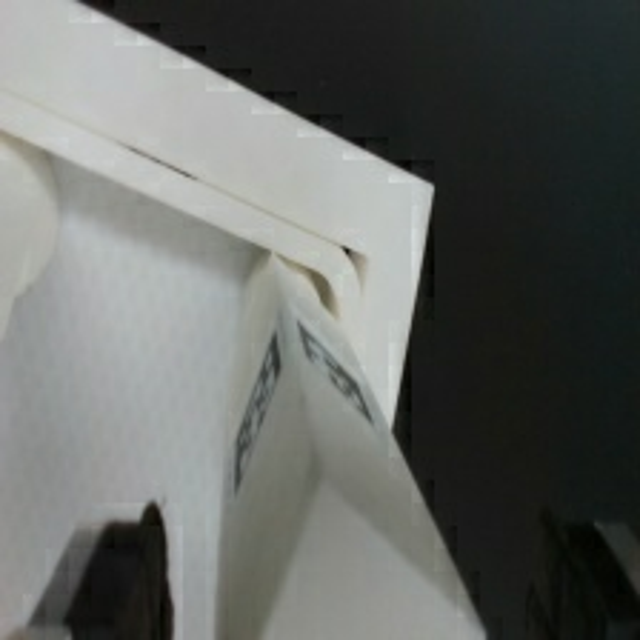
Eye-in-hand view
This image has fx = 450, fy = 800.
[request] Checking: how far is pixel (124, 430) from my camera right now? Measure in mm. Answer in JSON.
[reply] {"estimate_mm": 191}
[request] Would you say pixel (138, 204) or pixel (15, 47) is farther from the camera? Answer in JSON.
[reply] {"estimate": "pixel (138, 204)"}
[request] Which is closest to the camera between pixel (410, 412) and pixel (315, 132)? Answer in JSON.
[reply] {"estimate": "pixel (315, 132)"}
[request] distance between pixel (410, 412) and pixel (141, 135)? Measure in mm. Answer in JSON.
[reply] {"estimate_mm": 132}
[request] Out of pixel (141, 135) and pixel (172, 538), which is closer in? Answer in JSON.
[reply] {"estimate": "pixel (141, 135)"}
